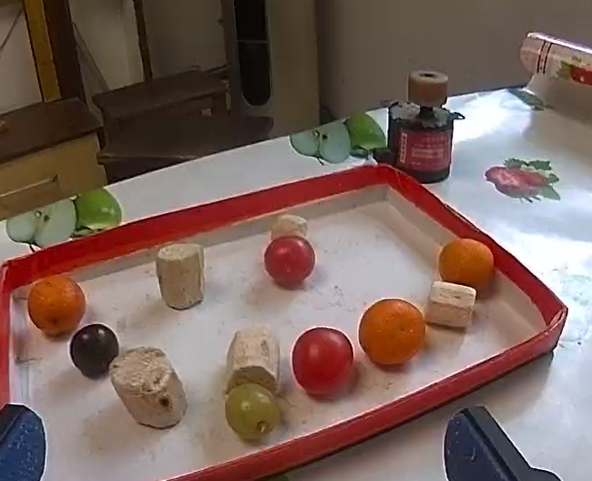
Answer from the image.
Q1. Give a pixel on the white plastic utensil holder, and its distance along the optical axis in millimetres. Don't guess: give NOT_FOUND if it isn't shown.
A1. NOT_FOUND

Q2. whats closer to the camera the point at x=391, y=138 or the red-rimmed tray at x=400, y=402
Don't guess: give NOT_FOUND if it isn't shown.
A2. The red-rimmed tray at x=400, y=402.

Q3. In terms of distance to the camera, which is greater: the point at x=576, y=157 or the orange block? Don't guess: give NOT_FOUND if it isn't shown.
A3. NOT_FOUND

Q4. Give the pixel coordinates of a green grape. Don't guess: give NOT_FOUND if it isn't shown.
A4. x=252, y=410

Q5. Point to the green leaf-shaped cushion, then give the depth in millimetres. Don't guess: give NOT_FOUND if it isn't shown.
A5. NOT_FOUND

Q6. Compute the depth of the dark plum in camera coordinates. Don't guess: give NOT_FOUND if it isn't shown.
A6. 284 millimeters.

